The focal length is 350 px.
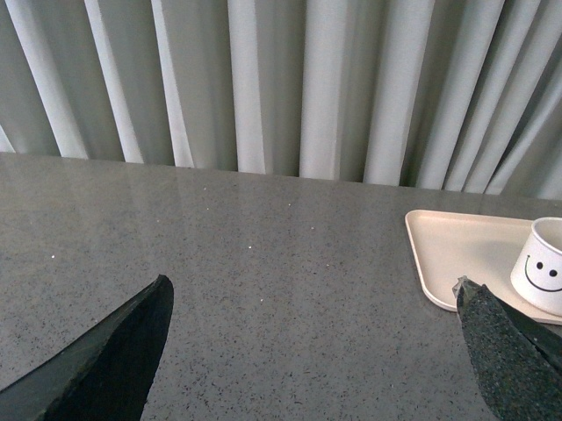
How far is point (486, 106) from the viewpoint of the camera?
1.855 ft

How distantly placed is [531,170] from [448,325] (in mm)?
445

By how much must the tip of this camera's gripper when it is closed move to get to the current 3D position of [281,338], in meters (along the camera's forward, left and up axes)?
(0.266, 0.008, -0.109)

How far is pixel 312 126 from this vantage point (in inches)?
25.57

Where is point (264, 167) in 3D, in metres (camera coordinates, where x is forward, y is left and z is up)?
(0.712, 0.031, 0.097)

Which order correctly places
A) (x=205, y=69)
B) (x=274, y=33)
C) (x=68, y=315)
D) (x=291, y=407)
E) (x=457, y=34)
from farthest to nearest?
(x=205, y=69) > (x=274, y=33) > (x=457, y=34) > (x=68, y=315) > (x=291, y=407)

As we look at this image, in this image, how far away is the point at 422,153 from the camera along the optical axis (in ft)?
2.190

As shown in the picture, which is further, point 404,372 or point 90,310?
point 90,310

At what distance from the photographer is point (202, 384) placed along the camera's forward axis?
1.055ft

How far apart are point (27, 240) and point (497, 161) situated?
786 millimetres

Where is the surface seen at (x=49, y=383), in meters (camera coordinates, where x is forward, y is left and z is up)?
(0.061, 0.041, -0.030)

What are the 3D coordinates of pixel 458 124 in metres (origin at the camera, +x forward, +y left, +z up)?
(0.596, -0.306, 0.155)

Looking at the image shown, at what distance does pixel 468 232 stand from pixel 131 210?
1.808ft

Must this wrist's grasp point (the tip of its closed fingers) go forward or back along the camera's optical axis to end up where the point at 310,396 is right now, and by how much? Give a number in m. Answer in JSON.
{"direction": "forward", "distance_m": 0.212}

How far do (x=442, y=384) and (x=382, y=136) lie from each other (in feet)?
1.429

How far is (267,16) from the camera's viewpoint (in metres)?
0.556

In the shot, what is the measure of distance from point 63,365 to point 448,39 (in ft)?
2.112

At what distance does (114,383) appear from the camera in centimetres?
7.2

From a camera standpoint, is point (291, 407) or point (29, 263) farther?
point (29, 263)

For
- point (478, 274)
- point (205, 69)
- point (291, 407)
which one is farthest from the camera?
point (205, 69)

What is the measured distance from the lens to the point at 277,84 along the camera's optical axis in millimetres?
635

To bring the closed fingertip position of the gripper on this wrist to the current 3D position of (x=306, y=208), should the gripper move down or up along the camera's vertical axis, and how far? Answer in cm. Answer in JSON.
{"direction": "up", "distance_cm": 3.4}

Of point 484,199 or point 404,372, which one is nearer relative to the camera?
point 404,372

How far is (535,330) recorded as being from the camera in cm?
7.7

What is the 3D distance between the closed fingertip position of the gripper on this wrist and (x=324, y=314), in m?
0.314

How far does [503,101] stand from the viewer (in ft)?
1.849

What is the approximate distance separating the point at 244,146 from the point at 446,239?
1.321 feet
